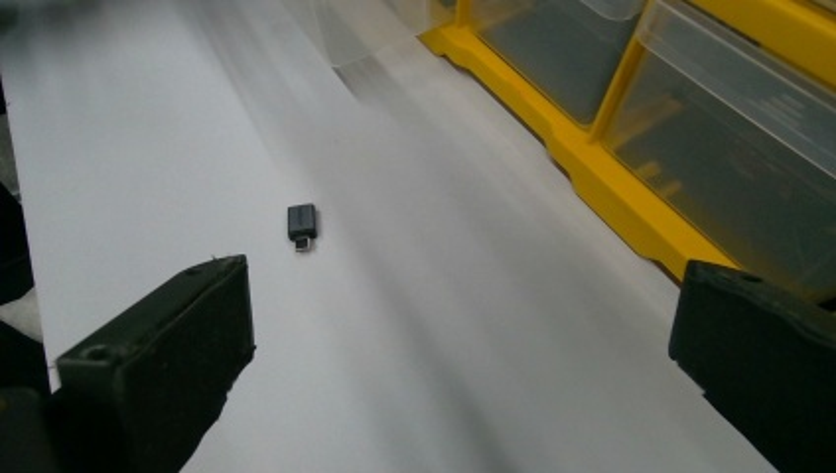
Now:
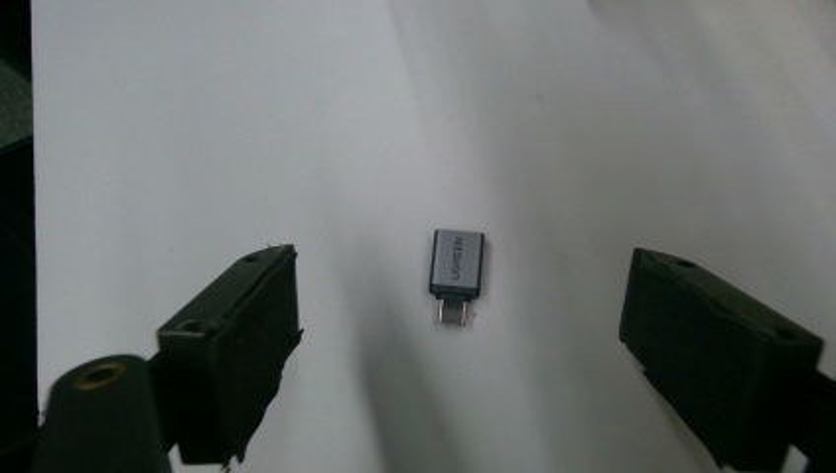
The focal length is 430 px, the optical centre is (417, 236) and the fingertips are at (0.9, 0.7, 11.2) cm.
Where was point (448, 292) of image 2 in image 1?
[298, 234]
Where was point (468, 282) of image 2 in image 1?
[307, 226]
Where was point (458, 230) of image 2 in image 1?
[299, 205]
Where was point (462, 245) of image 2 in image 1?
[302, 211]
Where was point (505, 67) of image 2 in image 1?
[315, 130]
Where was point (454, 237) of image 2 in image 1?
[298, 208]
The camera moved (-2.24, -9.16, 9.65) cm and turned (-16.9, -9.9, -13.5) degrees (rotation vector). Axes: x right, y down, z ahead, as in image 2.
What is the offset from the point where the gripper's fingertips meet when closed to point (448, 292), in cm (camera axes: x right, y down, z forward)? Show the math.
Same point in image 1: (298, 234)
Lens distortion: small
Without the rotation = (298, 234) rotated by (16.9, 9.9, 13.5) degrees = (390, 86)
Shift in y = 86 - 292 = -206 px
Pixels from centre = 86 - 236 = -150 px
Depth = (focal length × move down - pixels from centre × move ahead) / shift = (430 × (-9.16) - (-150) × 9.65) / (-206) = (-3938.8 - (-1447.5)) / (-206) = -2491.3 / (-206) = 12.1 cm
Right of the camera = (x - centre x) × depth / focal length = (448 - 417) × 12.1 / 430 = 0.9 cm
Down from the camera = (y - centre y) × depth / focal length = (292 - 236) × 12.1 / 430 = 1.6 cm
From the fingertips = (right, down, depth) - fingertips = (0.9, 1.6, 12.1) - (0.9, 0.7, 11.2) = (0.0, 0.9, 0.9) cm
Between the fingers? maybe
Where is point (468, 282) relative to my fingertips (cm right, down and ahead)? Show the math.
Same point in image 1: (307, 226)
Lens distortion: small
Without the rotation = (307, 226) rotated by (16.9, 9.9, 13.5) degrees = (400, 79)
Shift in y = 79 - 282 = -203 px
Pixels from centre = 79 - 236 = -157 px
Depth = (focal length × move down - pixels from centre × move ahead) / shift = (430 × (-9.16) - (-157) × 9.65) / (-203) = (-3938.8 - (-1515.05)) / (-203) = -2423.75 / (-203) = 11.9 cm
Right of the camera = (x - centre x) × depth / focal length = (468 - 417) × 11.9 / 430 = 1.4 cm
Down from the camera = (y - centre y) × depth / focal length = (282 - 236) × 11.9 / 430 = 1.3 cm
From the fingertips = (right, down, depth) - fingertips = (1.4, 1.3, 11.9) - (0.9, 0.7, 11.2) = (0.5, 0.6, 0.7) cm
Between the fingers? yes
